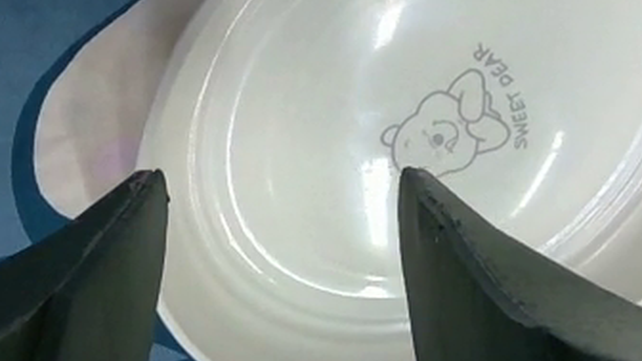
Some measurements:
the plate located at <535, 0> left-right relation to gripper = Right.
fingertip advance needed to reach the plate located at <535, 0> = 74 millimetres.
